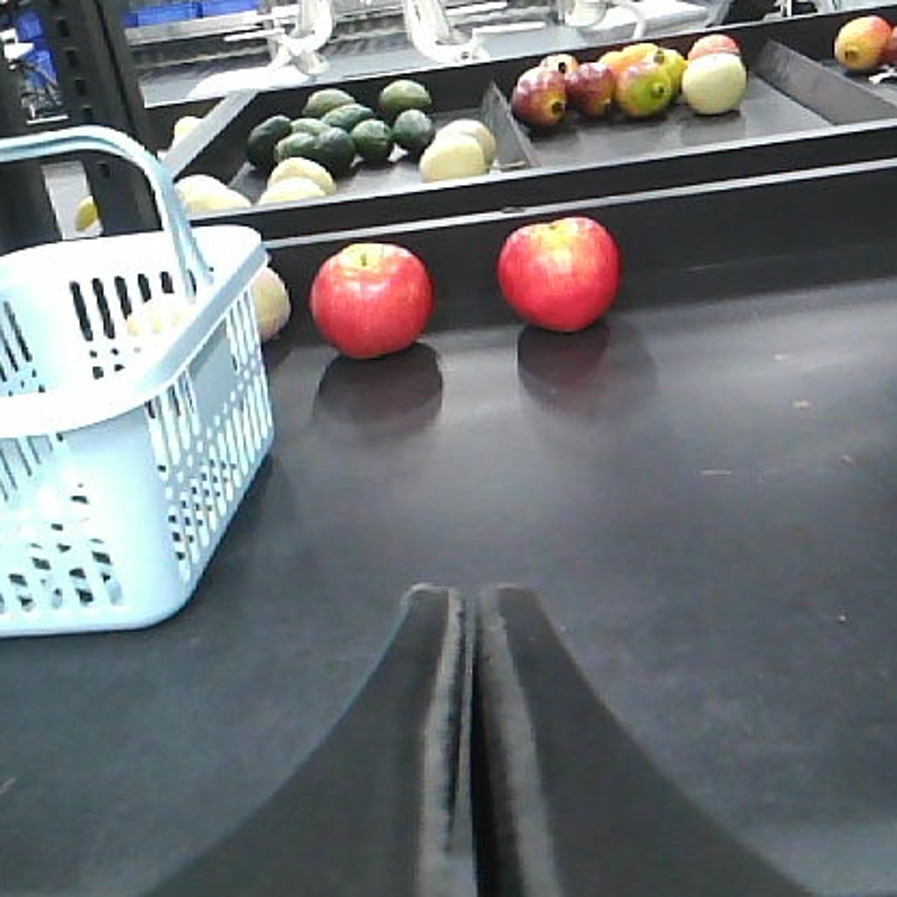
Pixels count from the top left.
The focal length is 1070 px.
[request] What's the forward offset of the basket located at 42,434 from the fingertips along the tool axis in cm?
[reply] The approach-axis offset between the TCP and the basket located at 42,434 is 36.6 cm.
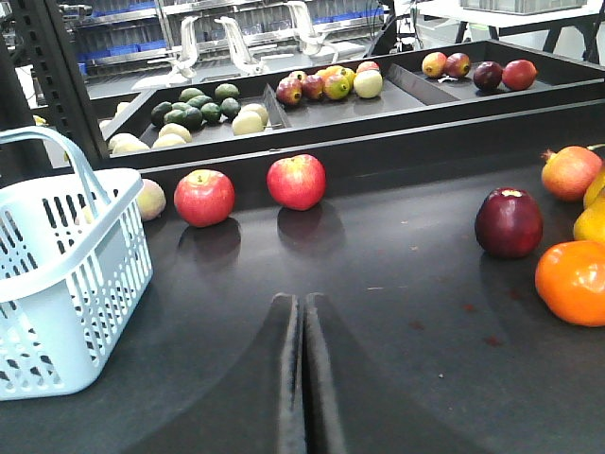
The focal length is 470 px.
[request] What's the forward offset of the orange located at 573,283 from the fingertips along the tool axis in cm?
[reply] The approach-axis offset between the TCP and the orange located at 573,283 is 28.9 cm.
